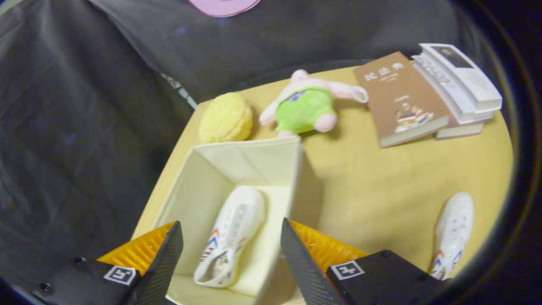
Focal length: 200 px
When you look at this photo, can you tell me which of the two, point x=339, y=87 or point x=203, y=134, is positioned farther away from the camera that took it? point x=203, y=134
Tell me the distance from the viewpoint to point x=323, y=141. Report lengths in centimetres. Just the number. 43.5
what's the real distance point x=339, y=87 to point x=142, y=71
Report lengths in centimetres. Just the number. 80.3
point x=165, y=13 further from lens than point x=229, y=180 yes
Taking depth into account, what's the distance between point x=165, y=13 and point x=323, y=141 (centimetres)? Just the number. 78.7
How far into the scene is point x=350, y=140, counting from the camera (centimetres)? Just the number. 40.7
